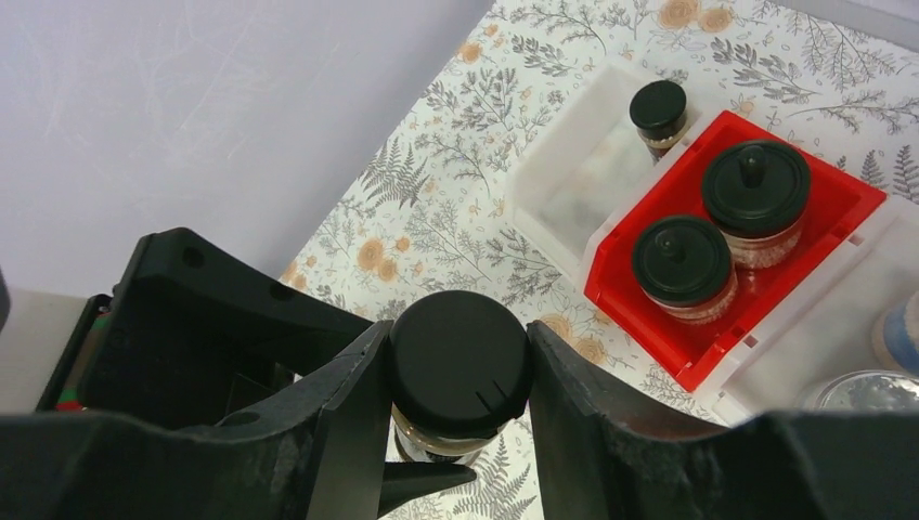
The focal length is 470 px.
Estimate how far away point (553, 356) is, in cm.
10.4
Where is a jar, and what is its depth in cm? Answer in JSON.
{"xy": [681, 254], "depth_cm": 31.0}
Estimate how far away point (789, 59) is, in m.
0.413
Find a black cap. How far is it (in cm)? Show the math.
Location: (457, 358)
Edges: (460, 291), (460, 438)
Span in the image = 438 - 291 = 147 px
Physical span ≈ 4.0 cm
Depth = focal length · physical span / span in the image = 470 · 4.0 / 147 = 12.8 cm
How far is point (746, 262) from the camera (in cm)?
34.6
